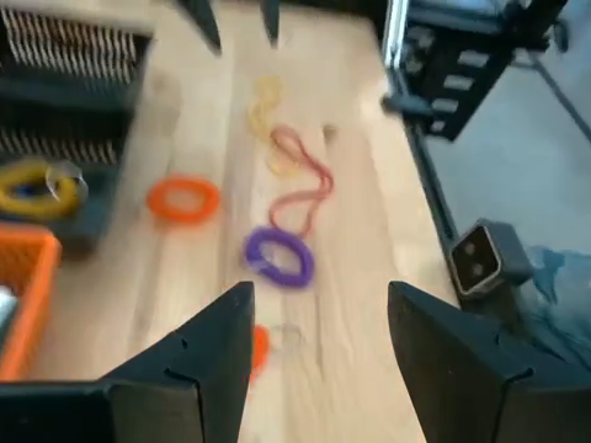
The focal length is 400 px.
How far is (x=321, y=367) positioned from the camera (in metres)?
0.253

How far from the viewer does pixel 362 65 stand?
494 millimetres

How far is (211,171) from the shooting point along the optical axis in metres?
0.334

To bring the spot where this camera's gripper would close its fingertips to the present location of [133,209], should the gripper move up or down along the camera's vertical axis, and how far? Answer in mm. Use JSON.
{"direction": "up", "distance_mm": 29}

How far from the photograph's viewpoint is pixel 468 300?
0.980 ft

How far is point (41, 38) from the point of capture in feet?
1.151

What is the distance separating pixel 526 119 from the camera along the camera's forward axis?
83.70 inches

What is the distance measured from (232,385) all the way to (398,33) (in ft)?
1.737

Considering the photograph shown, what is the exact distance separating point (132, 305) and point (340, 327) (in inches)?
5.42

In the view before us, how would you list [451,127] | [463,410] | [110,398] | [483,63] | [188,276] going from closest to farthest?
[110,398] → [463,410] → [188,276] → [483,63] → [451,127]

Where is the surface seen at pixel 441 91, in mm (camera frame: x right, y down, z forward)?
(236, -210, 654)

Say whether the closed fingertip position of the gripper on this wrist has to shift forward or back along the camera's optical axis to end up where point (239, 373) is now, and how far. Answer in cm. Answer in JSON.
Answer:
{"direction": "back", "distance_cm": 2.5}

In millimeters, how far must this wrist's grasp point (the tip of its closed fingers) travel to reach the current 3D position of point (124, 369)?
59

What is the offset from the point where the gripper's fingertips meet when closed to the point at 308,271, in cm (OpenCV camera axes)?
(0.3, 1.5, 17.5)

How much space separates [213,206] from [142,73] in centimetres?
12.7

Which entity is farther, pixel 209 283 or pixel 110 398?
pixel 209 283

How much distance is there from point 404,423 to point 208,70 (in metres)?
0.371

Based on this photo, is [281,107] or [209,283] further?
[281,107]

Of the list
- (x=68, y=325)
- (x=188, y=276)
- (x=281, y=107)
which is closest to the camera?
(x=68, y=325)

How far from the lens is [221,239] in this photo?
296 millimetres

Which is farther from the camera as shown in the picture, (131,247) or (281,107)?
(281,107)

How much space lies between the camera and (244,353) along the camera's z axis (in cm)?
8.9

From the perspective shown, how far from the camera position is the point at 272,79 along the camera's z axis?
436 millimetres

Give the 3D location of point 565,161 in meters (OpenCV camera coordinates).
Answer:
(1.311, -0.289, 1.967)

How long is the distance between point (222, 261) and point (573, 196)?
200.3 centimetres

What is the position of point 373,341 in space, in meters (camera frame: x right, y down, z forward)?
(0.053, 0.082, 0.272)

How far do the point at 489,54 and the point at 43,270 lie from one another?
65.7cm
